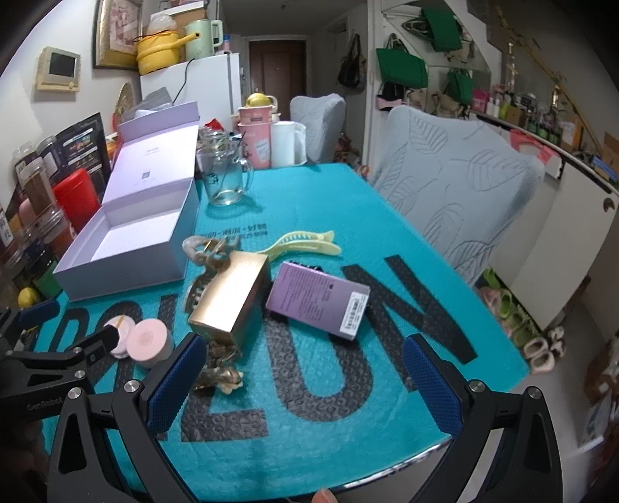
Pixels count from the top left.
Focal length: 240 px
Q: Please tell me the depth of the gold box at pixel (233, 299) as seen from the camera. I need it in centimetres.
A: 20.3 cm
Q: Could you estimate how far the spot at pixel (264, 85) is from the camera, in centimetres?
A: 293.5 cm
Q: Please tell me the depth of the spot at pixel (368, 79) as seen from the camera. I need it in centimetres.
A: 145.9 cm
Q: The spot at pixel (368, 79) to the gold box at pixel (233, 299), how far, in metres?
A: 2.068 m
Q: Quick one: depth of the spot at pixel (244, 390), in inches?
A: 6.8 in
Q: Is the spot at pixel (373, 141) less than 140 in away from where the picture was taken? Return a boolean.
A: true
